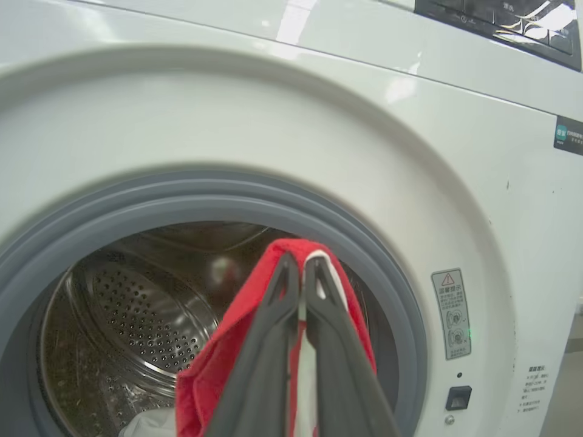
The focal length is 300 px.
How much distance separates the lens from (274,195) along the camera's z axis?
0.162 metres

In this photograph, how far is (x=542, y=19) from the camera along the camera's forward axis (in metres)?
0.181

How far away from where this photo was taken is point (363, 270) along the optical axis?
7.34 inches

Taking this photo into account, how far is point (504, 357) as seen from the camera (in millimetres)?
223

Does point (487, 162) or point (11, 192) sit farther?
point (487, 162)

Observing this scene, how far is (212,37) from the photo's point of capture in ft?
0.460

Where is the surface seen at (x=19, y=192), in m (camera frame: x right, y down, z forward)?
(-0.127, -0.012, 0.137)

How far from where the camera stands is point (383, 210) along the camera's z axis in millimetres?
184

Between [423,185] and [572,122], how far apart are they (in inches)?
4.84

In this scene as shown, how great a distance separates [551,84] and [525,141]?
4.4 cm

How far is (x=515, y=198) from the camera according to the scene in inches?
7.65

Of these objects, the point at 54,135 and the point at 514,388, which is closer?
the point at 54,135

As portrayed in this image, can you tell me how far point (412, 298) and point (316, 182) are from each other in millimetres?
106

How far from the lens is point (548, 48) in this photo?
0.184 meters

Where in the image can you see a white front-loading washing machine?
(459, 182)

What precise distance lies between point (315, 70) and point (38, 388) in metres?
0.311

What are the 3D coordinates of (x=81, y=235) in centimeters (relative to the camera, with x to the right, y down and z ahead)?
(-10.2, 0.8, 14.5)
